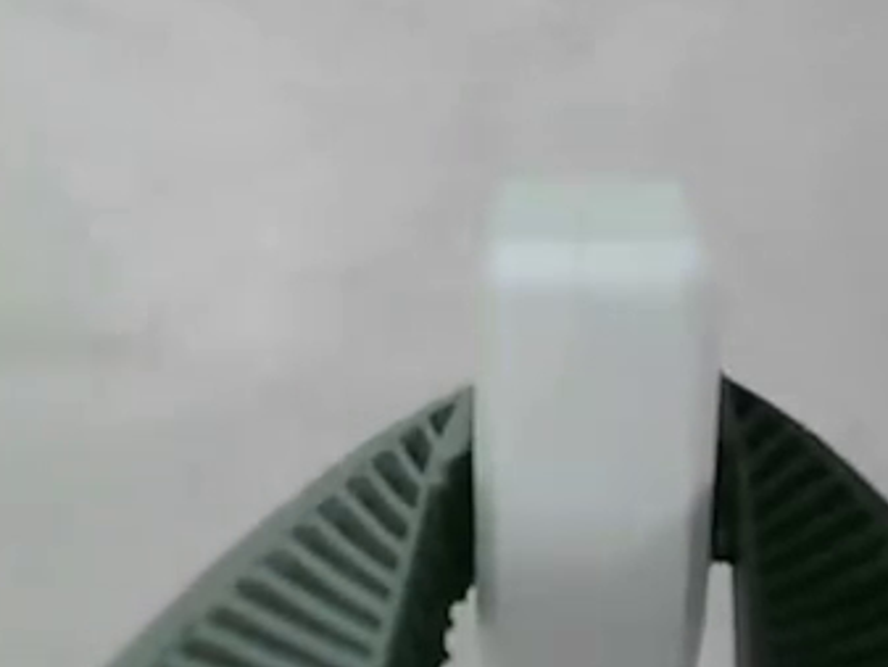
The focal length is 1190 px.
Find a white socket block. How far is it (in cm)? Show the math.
Pixel: (599, 373)
Edge pixels: (475, 473), (712, 473)
Apparent span = 712 − 475 = 237 px
Physical span ≈ 2.1 cm
Distance = focal length × physical span / apparent span = 1190 × 2.1 / 237 = 10.5 cm
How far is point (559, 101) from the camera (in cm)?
14.8
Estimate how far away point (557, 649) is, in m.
0.109
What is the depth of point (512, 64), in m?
0.147
